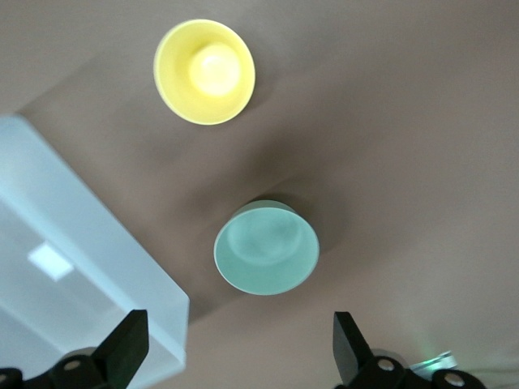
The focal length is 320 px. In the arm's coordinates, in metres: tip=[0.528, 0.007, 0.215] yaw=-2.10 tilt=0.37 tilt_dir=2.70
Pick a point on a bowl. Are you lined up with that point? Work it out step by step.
Bowl: at (268, 247)
Spot straight below the gripper: (245, 166)
Offset right in the image ≈ 0.025 m
Offset up in the image ≈ -0.114 m
Image right, in the arm's axes = (cos(yaw), sin(yaw)) = (cos(-2.10), sin(-2.10)) = (-0.505, -0.863)
Image up, in the arm's axes = (-sin(yaw), cos(yaw)) = (0.863, -0.505)
Move = offset right × image right + offset up × image up = 0.025 × (-0.505, -0.863) + (-0.114) × (0.863, -0.505) = (-0.111, 0.036) m
Goal = tip + move = (0.528, 0.007) + (-0.111, 0.036) = (0.417, 0.043) m
Length of the move = √((-0.111)² + 0.036²) = 0.117 m
Lined up (within 0.02 m)? 0.117 ≥ 0.02, so no
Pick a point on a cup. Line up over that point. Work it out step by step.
Cup: at (204, 71)
Spot straight below the gripper: (245, 166)
Offset right in the image ≈ -0.036 m
Offset up in the image ≈ 0.104 m
Image right, in the arm's axes = (cos(yaw), sin(yaw)) = (cos(-2.10), sin(-2.10)) = (-0.505, -0.863)
Image up, in the arm's axes = (-sin(yaw), cos(yaw)) = (0.863, -0.505)
Move = offset right × image right + offset up × image up = -0.036 × (-0.505, -0.863) + 0.104 × (0.863, -0.505) = (0.108, -0.021) m
Goal = tip + move = (0.528, 0.007) + (0.108, -0.021) = (0.636, -0.014) m
Length of the move = √(0.108² + (-0.021)²) = 0.110 m
Lined up before the move (within 0.02 m)? 0.110 ≥ 0.02, so no
